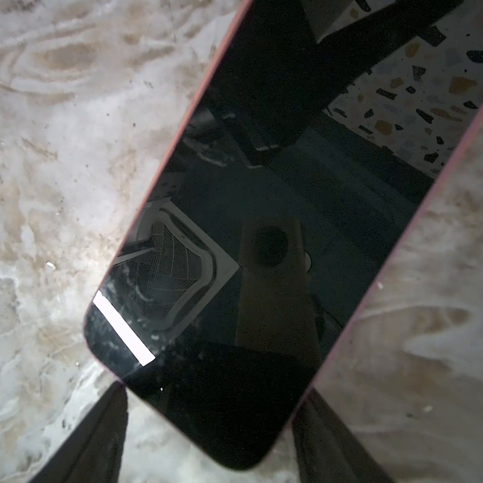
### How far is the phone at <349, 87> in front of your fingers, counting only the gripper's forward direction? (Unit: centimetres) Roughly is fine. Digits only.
3

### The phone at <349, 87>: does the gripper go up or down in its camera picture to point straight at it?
up

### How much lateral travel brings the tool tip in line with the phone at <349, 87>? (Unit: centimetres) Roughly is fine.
4 right

